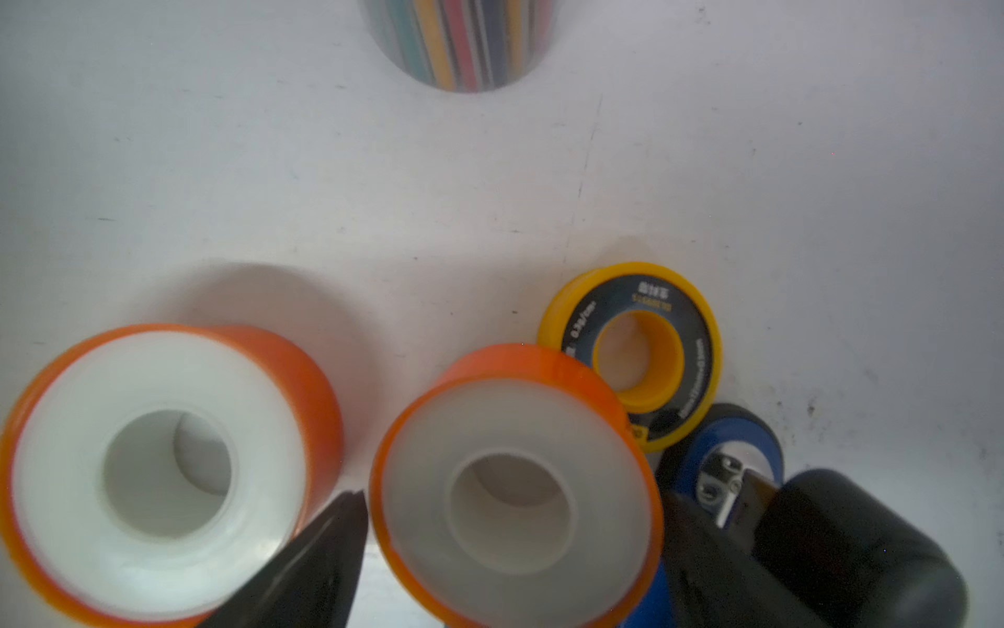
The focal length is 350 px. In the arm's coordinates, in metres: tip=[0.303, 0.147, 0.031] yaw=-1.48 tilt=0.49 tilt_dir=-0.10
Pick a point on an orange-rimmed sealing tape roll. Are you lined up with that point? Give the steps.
Orange-rimmed sealing tape roll: pixel (137, 537)
Going straight down, the gripper lands at: (499, 472)
Error right in the image ≈ -0.094 m
Error up in the image ≈ -0.004 m
Image right, in the arm's axes = (cos(yaw), sin(yaw)) = (cos(-1.48), sin(-1.48)) = (0.091, -0.996)
Image up, in the arm's axes = (-sin(yaw), cos(yaw)) = (0.996, 0.091)
Move = error right · image right + error up · image up = -0.094 · (0.091, -0.996) + (-0.004) · (0.996, 0.091) = (-0.013, 0.093) m
New position = tip + move = (0.303, 0.147) + (-0.013, 0.093) = (0.290, 0.240) m
Length of the move = √((-0.013)² + 0.093²) = 0.094 m
Lined up (within 0.02 m)? 0.094 ≥ 0.02, so no
